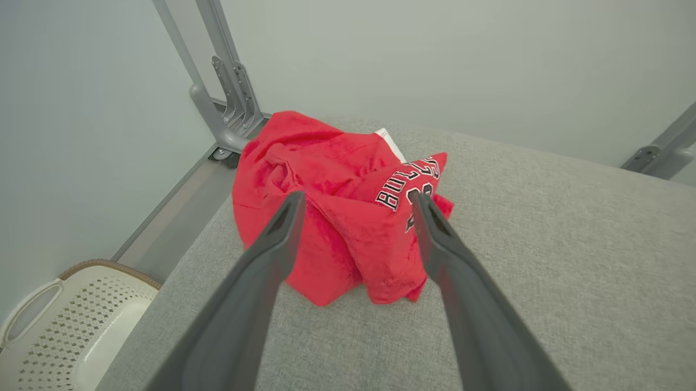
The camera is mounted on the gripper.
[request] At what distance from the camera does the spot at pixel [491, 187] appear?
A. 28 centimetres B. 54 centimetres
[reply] A
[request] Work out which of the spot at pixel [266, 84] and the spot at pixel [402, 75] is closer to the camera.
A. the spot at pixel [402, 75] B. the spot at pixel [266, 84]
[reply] A
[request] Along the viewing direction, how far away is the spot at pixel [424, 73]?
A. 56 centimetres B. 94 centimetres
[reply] A
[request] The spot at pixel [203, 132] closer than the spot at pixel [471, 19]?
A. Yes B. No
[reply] B
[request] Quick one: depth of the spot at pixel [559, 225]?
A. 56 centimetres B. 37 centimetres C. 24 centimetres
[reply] C
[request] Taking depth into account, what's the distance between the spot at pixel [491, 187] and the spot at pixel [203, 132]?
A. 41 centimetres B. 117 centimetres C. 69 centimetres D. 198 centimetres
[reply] C
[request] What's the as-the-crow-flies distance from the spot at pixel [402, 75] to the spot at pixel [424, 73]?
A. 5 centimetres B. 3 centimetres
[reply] A
